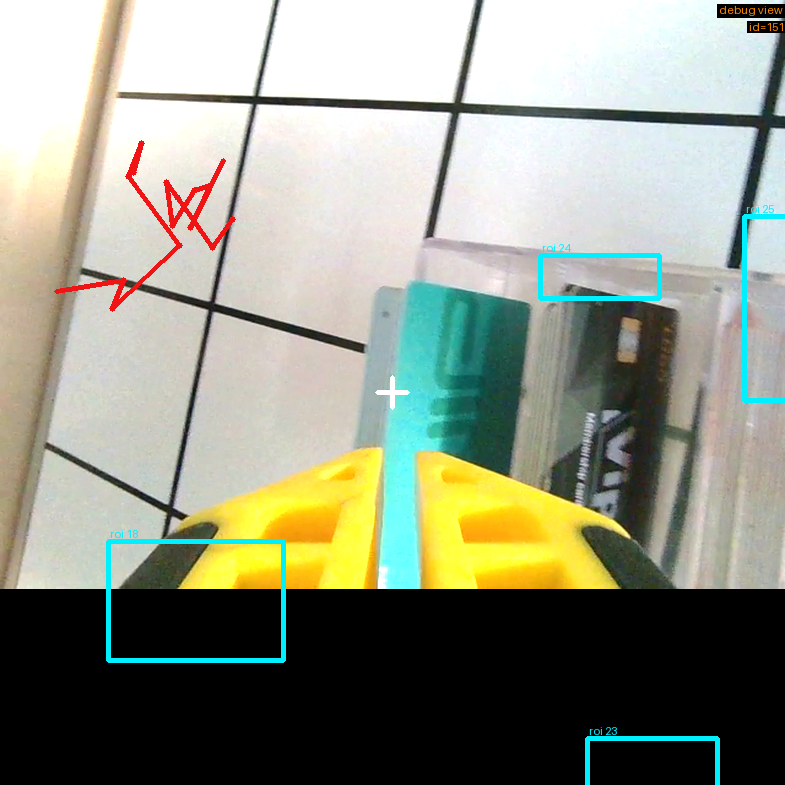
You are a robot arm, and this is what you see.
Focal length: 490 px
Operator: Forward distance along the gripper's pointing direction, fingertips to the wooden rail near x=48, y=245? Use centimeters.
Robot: 19.7 cm.
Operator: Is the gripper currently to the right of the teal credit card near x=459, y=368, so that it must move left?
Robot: No.
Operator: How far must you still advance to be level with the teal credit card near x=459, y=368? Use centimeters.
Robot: 2.9 cm.
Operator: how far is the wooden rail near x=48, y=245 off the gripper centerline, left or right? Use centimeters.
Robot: 20.4 cm to the left.
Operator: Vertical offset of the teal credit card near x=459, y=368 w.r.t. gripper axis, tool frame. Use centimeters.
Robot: 0.4 cm up.
